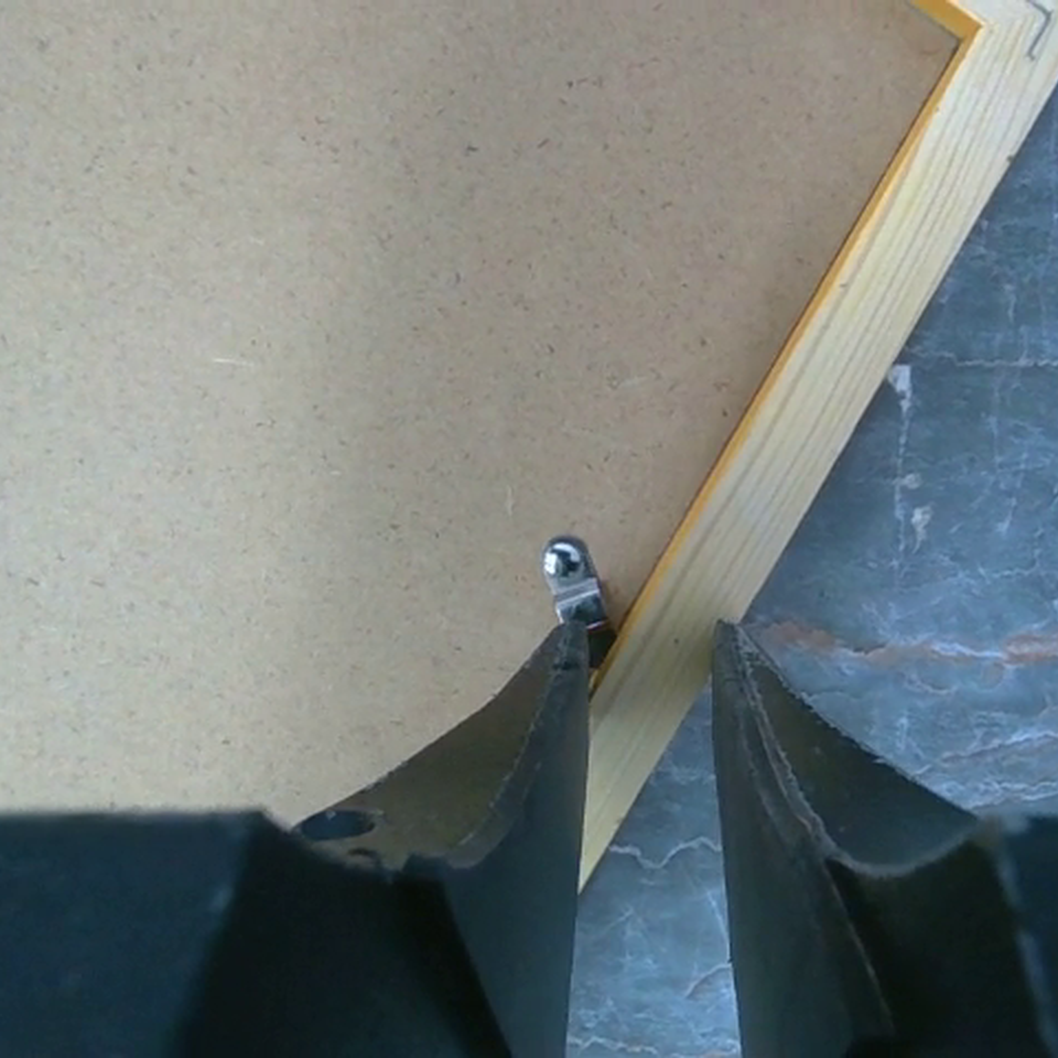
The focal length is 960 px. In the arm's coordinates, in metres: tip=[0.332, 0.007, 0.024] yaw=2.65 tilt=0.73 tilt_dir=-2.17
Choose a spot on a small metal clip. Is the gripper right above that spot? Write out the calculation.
Small metal clip: at (569, 567)
Going straight down, the gripper lands at: (647, 628)
Offset right in the image ≈ -0.012 m
Offset up in the image ≈ 0.008 m
Image right, in the arm's axes = (cos(yaw), sin(yaw)) = (cos(2.65), sin(2.65)) = (-0.882, 0.472)
Image up, in the arm's axes = (-sin(yaw), cos(yaw)) = (-0.472, -0.882)
Move = offset right × image right + offset up × image up = -0.012 × (-0.882, 0.472) + 0.008 × (-0.472, -0.882) = (0.007, -0.013) m
New position = tip + move = (0.332, 0.007) + (0.007, -0.013) = (0.339, -0.006) m
Distance to move = √(0.007² + (-0.013)²) = 0.015 m
Lined up (within 0.02 m)? 0.015 < 0.02, so yes
